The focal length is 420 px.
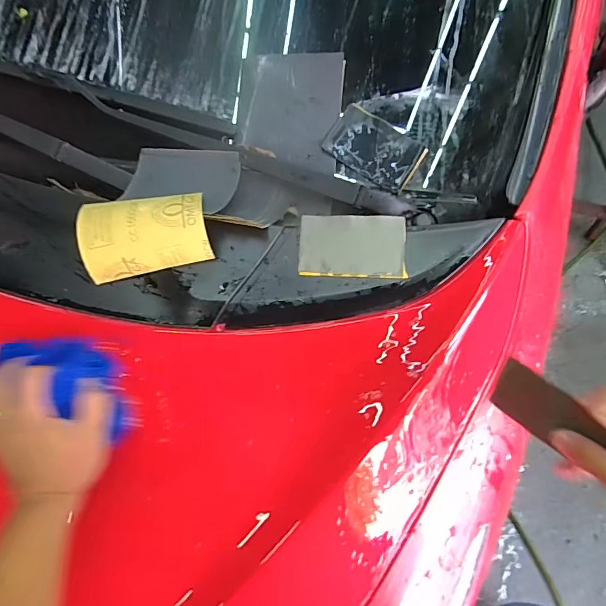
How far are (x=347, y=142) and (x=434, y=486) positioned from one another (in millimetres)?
420

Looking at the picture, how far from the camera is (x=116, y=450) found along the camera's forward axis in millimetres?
417

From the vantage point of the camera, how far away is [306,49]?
0.545m

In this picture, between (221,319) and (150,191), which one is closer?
(221,319)

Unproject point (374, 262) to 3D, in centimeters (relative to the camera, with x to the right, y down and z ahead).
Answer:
(8.0, -4.6, 46.4)

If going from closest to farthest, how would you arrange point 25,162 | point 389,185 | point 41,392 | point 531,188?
1. point 41,392
2. point 531,188
3. point 389,185
4. point 25,162

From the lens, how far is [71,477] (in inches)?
15.54

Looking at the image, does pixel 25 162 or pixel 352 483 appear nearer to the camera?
pixel 352 483

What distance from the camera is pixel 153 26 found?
0.588m

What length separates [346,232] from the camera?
471 mm

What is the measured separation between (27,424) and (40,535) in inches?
3.80

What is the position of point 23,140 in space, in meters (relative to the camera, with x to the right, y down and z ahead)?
(-0.393, -0.229, 0.580)

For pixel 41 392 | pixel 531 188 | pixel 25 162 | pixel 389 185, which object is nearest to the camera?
pixel 41 392

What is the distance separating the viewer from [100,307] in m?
0.478

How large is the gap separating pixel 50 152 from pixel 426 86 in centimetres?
50.8

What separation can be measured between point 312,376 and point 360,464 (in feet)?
0.336

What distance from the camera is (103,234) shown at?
45.8cm

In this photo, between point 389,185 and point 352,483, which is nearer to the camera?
point 352,483

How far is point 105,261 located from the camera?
18.26 inches

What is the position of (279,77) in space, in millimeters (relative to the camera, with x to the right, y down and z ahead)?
(-31, -297, 540)

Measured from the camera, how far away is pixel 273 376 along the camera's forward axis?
45.2cm

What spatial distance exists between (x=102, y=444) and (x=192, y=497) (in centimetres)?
10.5

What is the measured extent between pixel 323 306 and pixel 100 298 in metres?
0.256
